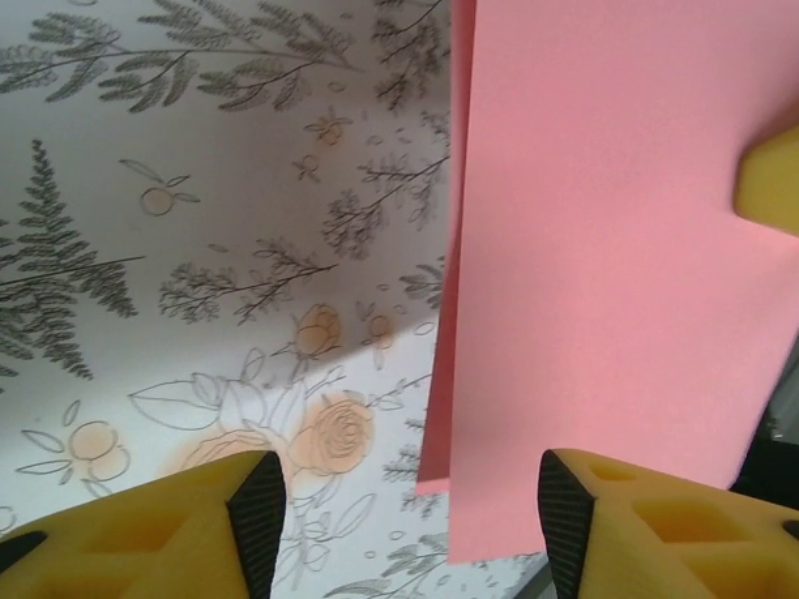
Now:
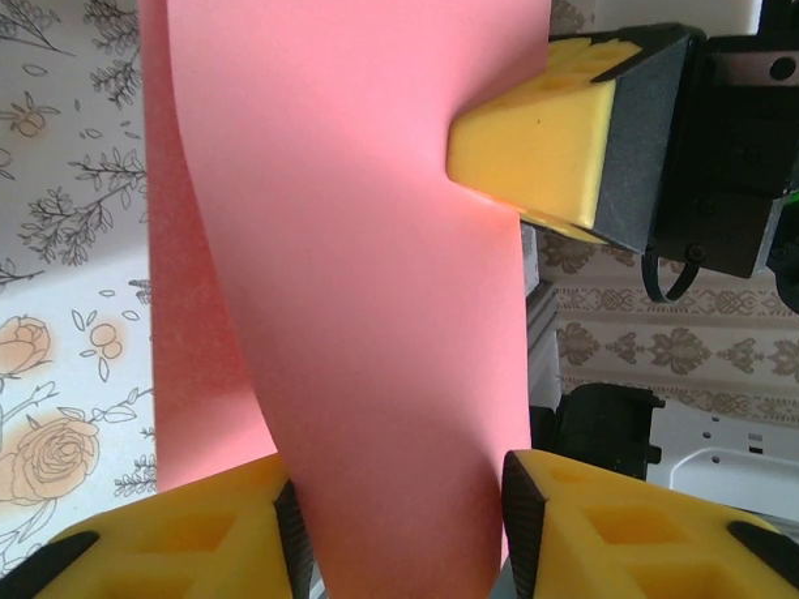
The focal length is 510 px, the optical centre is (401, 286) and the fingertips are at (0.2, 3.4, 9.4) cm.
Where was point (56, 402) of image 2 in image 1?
[343, 385]
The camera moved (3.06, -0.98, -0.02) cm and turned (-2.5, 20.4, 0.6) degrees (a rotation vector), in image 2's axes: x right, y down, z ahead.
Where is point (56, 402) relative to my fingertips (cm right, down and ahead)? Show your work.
Same point in image 1: (343, 385)
Lens distortion: small
With the camera's turn undone = (343, 385) rotated by (2.5, -20.4, -0.6) degrees = (145, 373)
Disparity in x = 145 − 56 = 89 px
Pixels from centre = 145 − 401 = -256 px
Depth = (focal length × move right − pixels from centre × move ahead) ÷ disparity = (510 × 3.06 − (-256) × (-0.02)) ÷ 89 = (1560.6 − 5.12) ÷ 89 = 1555.48 ÷ 89 = 17.5 cm
Right of the camera = (x − centre x) × depth ÷ focal length = (56 − 401) × 17.5 ÷ 510 = -11.8 cm
Down from the camera = (y − centre y) × depth ÷ focal length = (402 − 286) × 17.5 ÷ 510 = 4.0 cm
Offset = (right, down, depth) − fingertips = (-11.8, 4.0, 17.5) − (0.2, 3.4, 9.4) = (-12.0, 0.6, 8.1) cm
Between the fingers? no
